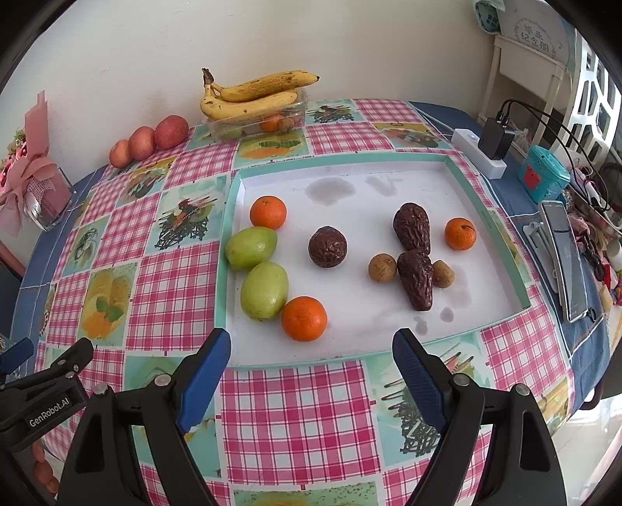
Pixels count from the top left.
how far away is the green apple at x=266, y=283 from the camera in this shot
In mm, please. Answer in a sentence.
Answer: It's roughly 185 millimeters from the lens.
Measure the width of the green apple at x=266, y=283 from the image. In mm, please. Tell me briefly.
Answer: The green apple at x=266, y=283: about 38 millimeters.
Tell me the width of the round dark wrinkled fruit at x=327, y=245 in the real world. In mm, please. Answer in a sentence.
Answer: That'd be about 34 millimeters.
